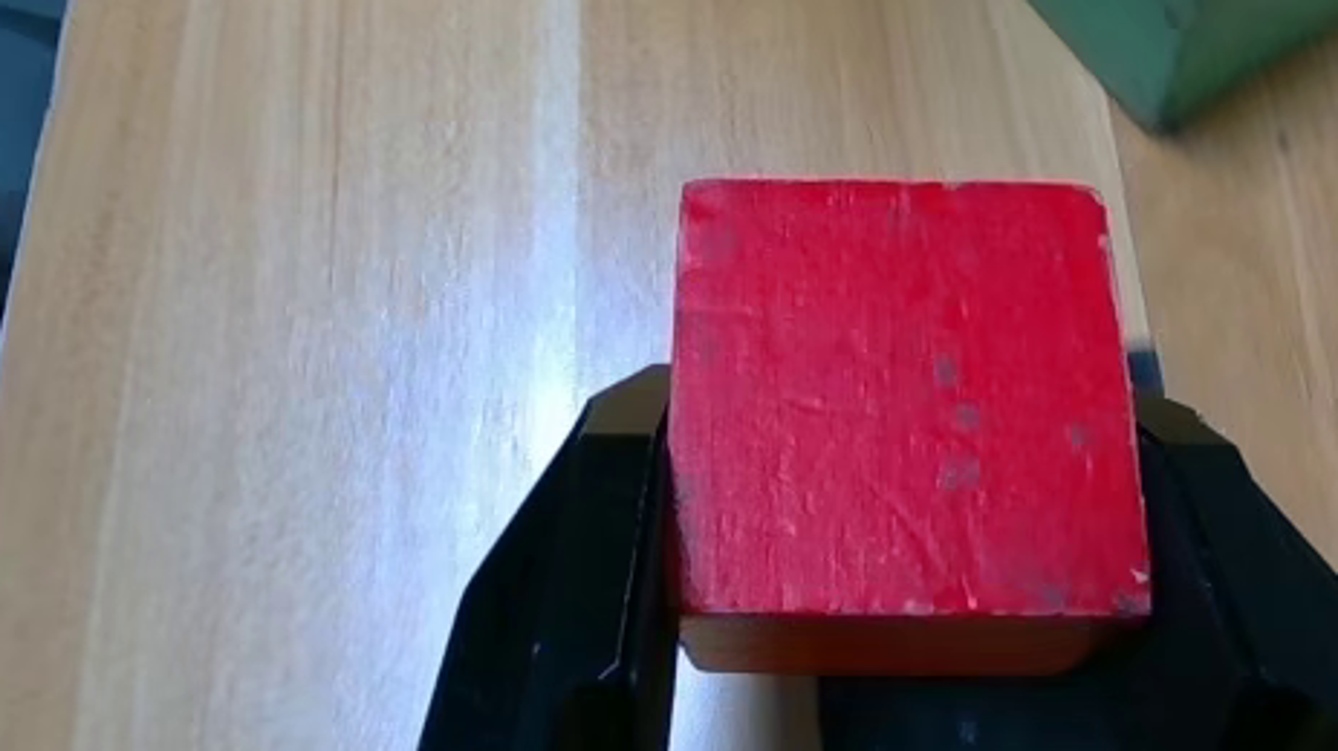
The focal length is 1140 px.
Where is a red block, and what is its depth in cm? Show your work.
Location: (908, 402)
Edge pixels: (910, 183), (910, 674)
Apparent span = 674 − 183 = 491 px
Actual span ≈ 5.1 cm
Distance from the camera = focal length × actual span / apparent span = 1140 × 5.1 / 491 = 11.8 cm
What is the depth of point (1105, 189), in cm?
17.1
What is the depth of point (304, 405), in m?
0.17
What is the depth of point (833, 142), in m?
0.18
